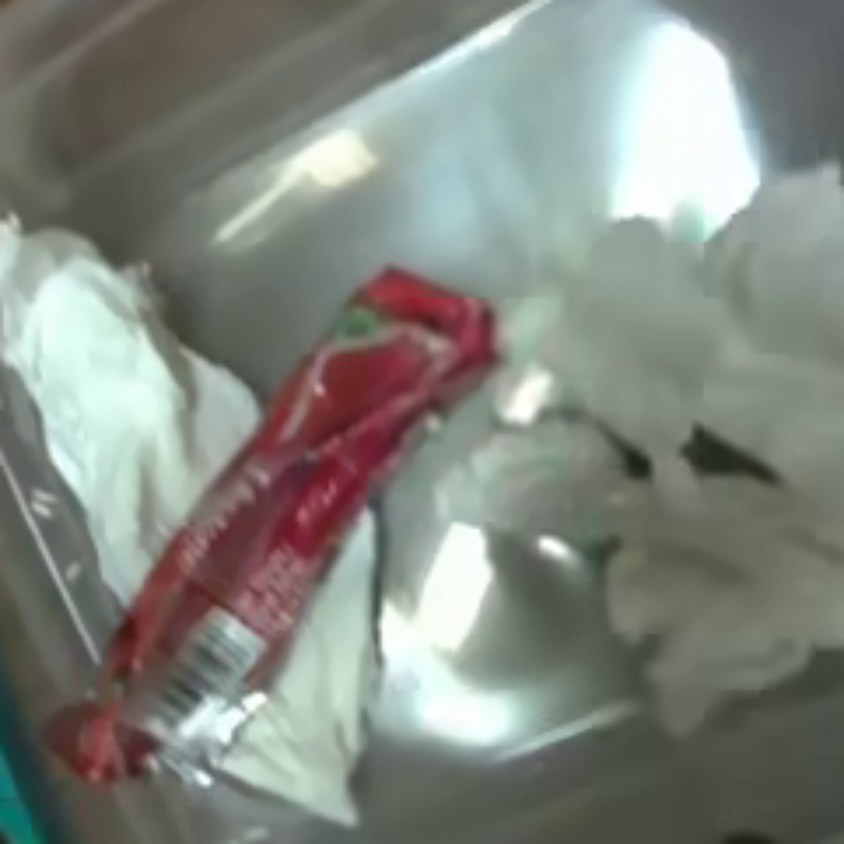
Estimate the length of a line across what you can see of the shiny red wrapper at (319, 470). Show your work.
Physical size ~ 13.5 cm
Edges: (121, 779), (439, 284)
Size in the image = sqrt((439 - 121)**2 + (779 - 284)**2) = 588 px
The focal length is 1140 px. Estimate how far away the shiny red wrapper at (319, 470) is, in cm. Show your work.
Depth = focal length * physical size / size in the image = 1140 * 13.5 / 588 = 26.2 cm
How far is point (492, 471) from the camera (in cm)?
26.0
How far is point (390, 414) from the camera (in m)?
0.257
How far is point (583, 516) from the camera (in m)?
0.259
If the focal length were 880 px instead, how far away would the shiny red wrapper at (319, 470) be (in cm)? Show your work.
Depth = focal length * physical size / size in the image = 880 * 13.5 / 588 = 20.2 cm
